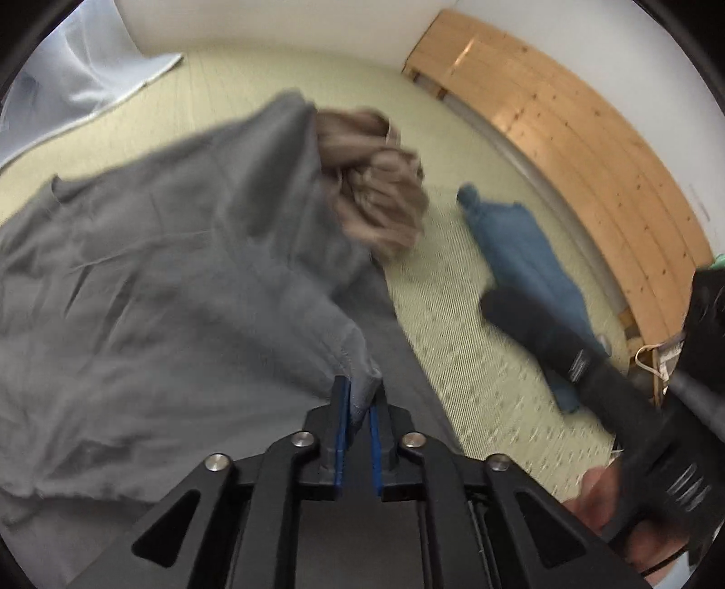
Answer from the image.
camera depth of point (169, 327) - 5.5 inches
viewer distance to point (391, 158) - 9.2 inches
real distance point (169, 327) to point (391, 158) - 9.2 inches
distance from point (585, 232) to point (484, 352) - 30.6 inches
larger camera distance point (587, 319) or point (585, 232) - point (585, 232)
depth to point (484, 352) - 10.8 inches
camera depth of point (398, 347) - 8.9 inches
point (442, 106) depth from viewpoint - 32.4 inches
